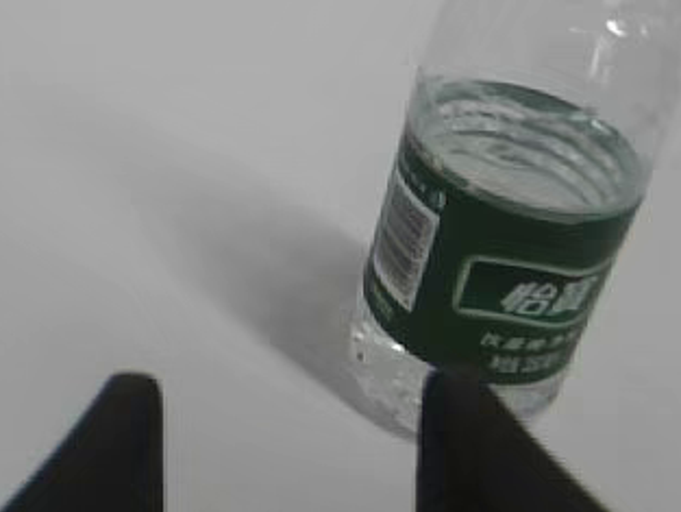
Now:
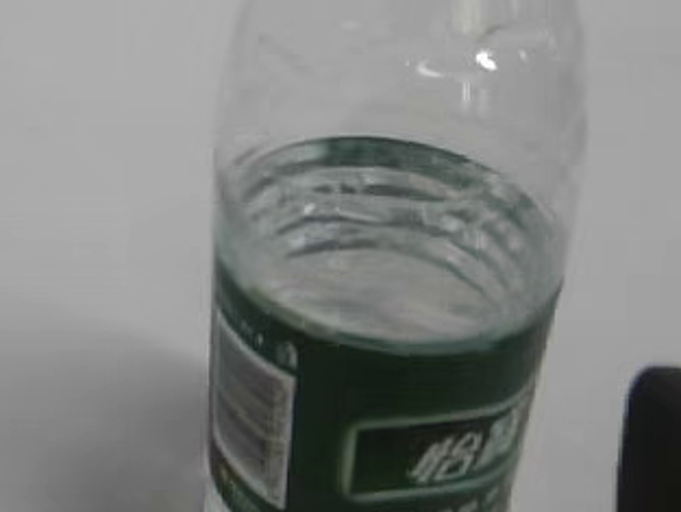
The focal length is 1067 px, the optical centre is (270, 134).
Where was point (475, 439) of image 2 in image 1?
[552, 289]
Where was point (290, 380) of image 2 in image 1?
[436, 218]
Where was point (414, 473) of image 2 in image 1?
[504, 302]
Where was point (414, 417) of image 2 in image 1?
[512, 260]
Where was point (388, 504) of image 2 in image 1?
[481, 320]
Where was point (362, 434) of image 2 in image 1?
[475, 265]
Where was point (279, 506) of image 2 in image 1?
[408, 309]
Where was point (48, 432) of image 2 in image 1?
[247, 256]
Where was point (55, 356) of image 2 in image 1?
[260, 211]
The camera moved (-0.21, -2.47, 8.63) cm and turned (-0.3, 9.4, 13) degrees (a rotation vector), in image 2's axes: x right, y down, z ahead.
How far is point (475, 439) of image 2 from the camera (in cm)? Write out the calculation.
In image 1: (552, 289)
Lens distortion: small
With the camera's turn undone = (552, 289) rotated by (0.3, -9.4, -13) degrees = (398, 233)
Parallax in y = 233 - 439 = -206 px
Pixels from centre = 233 - 134 = 99 px
Depth = (focal length · move down - pixels from centre · move ahead) / parallax = (1067 · (-2.47) - 99 · 8.63) / (-206) = (-2635.49 - 854.37) / (-206) = -3489.86 / (-206) = 16.9 cm
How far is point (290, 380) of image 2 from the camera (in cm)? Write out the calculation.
In image 1: (436, 218)
Lens distortion: small
With the camera's turn undone = (436, 218) rotated by (0.3, -9.4, -13) degrees = (275, 192)
Parallax in y = 192 - 380 = -188 px
Pixels from centre = 192 - 134 = 58 px
Depth = (focal length · move down - pixels from centre · move ahead) / parallax = (1067 · (-2.47) - 58 · 8.63) / (-188) = (-2635.49 - 500.54) / (-188) = -3136.03 / (-188) = 16.7 cm
